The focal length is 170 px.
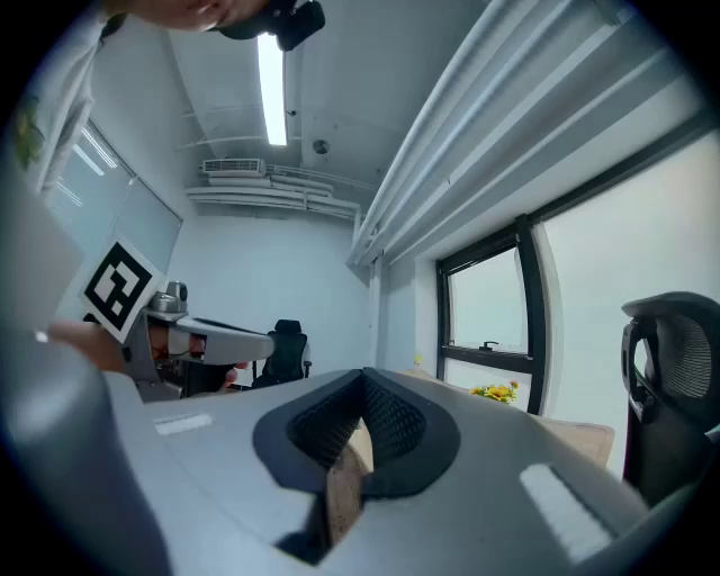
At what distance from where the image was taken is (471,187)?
920 millimetres

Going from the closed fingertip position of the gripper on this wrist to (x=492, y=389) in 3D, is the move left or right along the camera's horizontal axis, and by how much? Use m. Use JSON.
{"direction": "right", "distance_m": 0.477}

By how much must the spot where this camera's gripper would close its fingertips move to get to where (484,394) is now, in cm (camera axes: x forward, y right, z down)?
(36.3, 44.7, 35.0)

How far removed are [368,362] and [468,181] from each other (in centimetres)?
208.0

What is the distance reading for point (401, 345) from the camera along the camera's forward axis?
1.703 metres

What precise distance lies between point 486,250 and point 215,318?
322.2 cm

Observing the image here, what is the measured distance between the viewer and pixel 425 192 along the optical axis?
100.2 cm

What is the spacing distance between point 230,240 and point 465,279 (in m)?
3.150

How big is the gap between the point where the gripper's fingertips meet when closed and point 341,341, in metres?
2.358

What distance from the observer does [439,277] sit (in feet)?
5.297

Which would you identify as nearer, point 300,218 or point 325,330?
point 325,330

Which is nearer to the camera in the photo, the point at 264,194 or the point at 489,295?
the point at 489,295

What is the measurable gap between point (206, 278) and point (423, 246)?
294.2 cm

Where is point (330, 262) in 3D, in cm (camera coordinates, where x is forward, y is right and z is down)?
(254.3, -49.1, -31.1)

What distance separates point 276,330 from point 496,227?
8.328ft

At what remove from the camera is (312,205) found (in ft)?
7.487

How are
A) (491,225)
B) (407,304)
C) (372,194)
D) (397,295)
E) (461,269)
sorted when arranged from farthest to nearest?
(372,194) > (397,295) > (407,304) > (461,269) > (491,225)

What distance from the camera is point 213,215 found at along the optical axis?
2.194 metres

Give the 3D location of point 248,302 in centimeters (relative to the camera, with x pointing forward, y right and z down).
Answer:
(211.5, -160.7, 26.8)

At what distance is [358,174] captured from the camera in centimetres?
230.1

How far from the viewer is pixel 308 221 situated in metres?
2.608

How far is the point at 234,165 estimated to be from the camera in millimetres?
1657

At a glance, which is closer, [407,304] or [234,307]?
[407,304]

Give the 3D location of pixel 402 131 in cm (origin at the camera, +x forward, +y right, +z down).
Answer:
(154.5, 45.9, -176.0)

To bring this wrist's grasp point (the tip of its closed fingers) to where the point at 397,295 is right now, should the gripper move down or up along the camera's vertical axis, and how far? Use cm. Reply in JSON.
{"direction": "down", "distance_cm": 9.1}

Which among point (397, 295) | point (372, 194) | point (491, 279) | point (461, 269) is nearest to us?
point (491, 279)

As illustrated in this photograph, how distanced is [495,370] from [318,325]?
2.056 m
